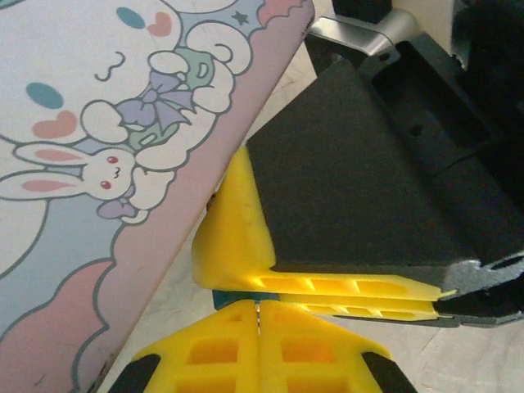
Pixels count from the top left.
[request] How far is the cartoon-printed tin at column 90, row 123 from the end effector fingertips? Use cm.
[reply] about 6.7 centimeters
